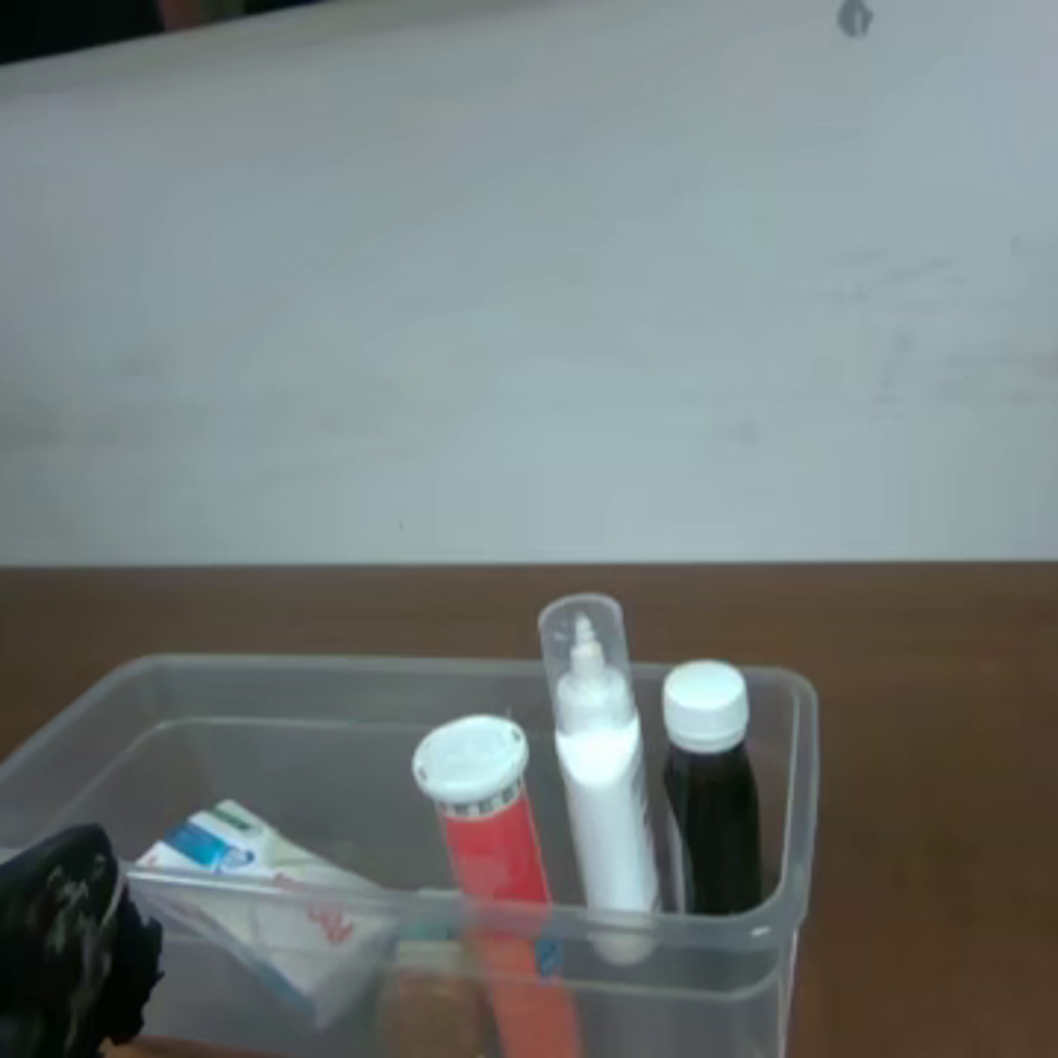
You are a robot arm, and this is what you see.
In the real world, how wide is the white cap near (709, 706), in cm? Something like 2.9 cm.
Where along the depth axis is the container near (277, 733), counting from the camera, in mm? Depth: 449 mm.
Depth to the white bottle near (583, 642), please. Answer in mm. Around 342 mm.
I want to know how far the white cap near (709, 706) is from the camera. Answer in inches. Looks like 13.1 in.
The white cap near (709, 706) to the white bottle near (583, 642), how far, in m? It's about 0.050 m.
